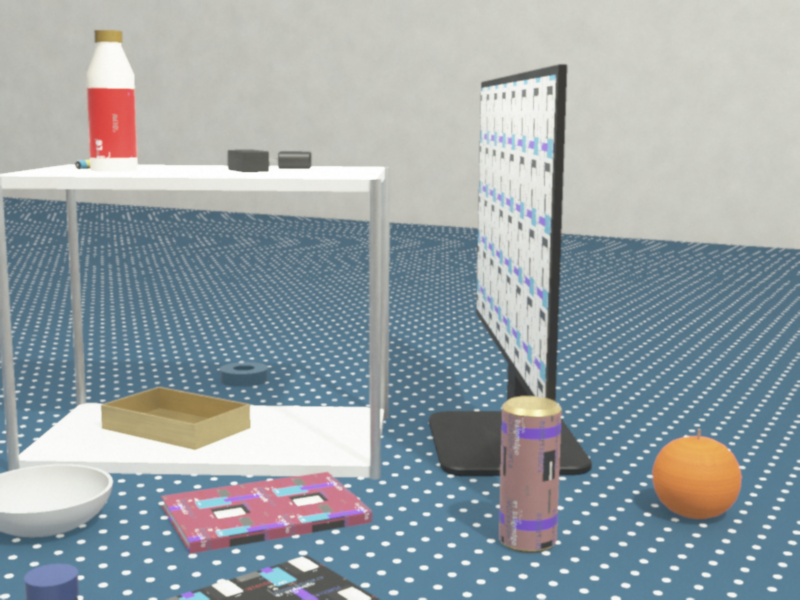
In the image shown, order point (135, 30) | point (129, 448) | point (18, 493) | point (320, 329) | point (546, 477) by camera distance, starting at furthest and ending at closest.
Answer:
1. point (135, 30)
2. point (320, 329)
3. point (129, 448)
4. point (18, 493)
5. point (546, 477)

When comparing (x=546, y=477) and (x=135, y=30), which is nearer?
(x=546, y=477)

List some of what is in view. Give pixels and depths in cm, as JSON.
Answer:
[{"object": "bowl", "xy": [48, 495], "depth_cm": 102.3}, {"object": "monitor", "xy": [516, 262], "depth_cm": 111.4}]

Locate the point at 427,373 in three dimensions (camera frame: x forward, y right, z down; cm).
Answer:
(156.3, 4.2, 11.2)

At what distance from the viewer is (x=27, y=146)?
4.56 m

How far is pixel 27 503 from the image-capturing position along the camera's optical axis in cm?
101.1

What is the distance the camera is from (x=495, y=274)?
4.175ft

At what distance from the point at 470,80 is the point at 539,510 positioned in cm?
273.4

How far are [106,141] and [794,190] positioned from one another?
242.1 centimetres

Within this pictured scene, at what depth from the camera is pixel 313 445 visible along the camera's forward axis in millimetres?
1180

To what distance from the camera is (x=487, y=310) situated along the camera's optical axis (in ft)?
4.42

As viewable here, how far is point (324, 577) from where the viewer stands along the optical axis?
0.75m

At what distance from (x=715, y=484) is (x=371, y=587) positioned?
1.143 ft

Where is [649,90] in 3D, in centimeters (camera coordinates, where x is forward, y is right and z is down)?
(319.5, 77.8, -65.4)

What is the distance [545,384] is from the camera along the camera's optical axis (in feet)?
3.13

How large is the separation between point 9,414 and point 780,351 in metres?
1.23

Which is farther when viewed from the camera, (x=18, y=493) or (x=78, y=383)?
(x=78, y=383)

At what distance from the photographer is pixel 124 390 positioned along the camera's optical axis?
57.32 inches
